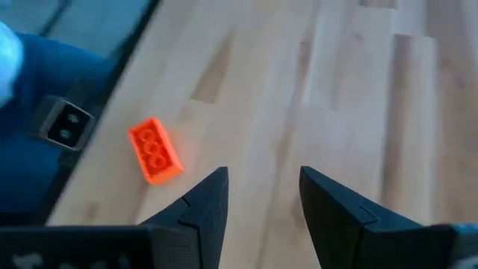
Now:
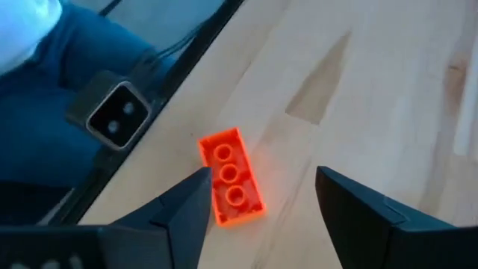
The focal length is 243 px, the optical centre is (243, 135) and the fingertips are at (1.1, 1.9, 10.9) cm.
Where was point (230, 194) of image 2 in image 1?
[154, 161]
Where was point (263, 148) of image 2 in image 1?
[179, 126]
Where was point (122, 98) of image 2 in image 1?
[66, 112]
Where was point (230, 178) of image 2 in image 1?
[153, 151]
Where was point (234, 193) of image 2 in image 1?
[156, 160]
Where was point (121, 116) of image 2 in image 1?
[70, 124]
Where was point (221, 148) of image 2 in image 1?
[144, 132]
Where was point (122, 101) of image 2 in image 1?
[67, 114]
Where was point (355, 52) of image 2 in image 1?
[238, 44]
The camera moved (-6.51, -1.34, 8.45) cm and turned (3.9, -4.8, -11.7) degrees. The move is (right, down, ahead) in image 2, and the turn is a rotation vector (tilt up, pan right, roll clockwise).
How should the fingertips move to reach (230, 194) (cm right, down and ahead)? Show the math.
Match in image 1: (154, 161)
Lens distortion: small
Corrected for the turn = (154, 161) rotated by (-3.9, 4.8, 11.7) degrees = (171, 161)
Disparity in x = 171 − 230 = -59 px
Pixels from centre = 171 − 243 = -72 px
Depth = (focal length × move right − pixels from centre × move ahead) / disparity = (243 × (-6.51) − (-72) × 8.45) / (-59) = (-1581.93 − (-608.4)) / (-59) = -973.53 / (-59) = 16.5 cm
Right of the camera = (x − centre x) × depth / focal length = (230 − 243) × 16.5 / 243 = -0.9 cm
Down from the camera = (y − centre y) × depth / focal length = (194 − 135) × 16.5 / 243 = 4.0 cm
From the fingertips = (right, down, depth) − fingertips = (-0.9, 4.0, 16.5) − (1.1, 1.9, 10.9) = (-2.0, 2.1, 5.6) cm
Between the fingers? no
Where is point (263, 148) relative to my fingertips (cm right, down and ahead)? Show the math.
Match in image 1: (179, 126)
Lens distortion: small
Corrected for the turn = (179, 126) rotated by (-3.9, 4.8, 11.7) degrees = (202, 132)
Disparity in x = 202 − 263 = -61 px
Pixels from centre = 202 − 243 = -41 px
Depth = (focal length × move right − pixels from centre × move ahead) / disparity = (243 × (-6.51) − (-41) × 8.45) / (-61) = (-1581.93 − (-346.45)) / (-61) = -1235.48 / (-61) = 20.3 cm
Right of the camera = (x − centre x) × depth / focal length = (263 − 243) × 20.3 / 243 = 1.7 cm
Down from the camera = (y − centre y) × depth / focal length = (148 − 135) × 20.3 / 243 = 1.1 cm
From the fingertips = (right, down, depth) − fingertips = (1.7, 1.1, 20.3) − (1.1, 1.9, 10.9) = (0.6, -0.8, 9.4) cm
Between the fingers? no
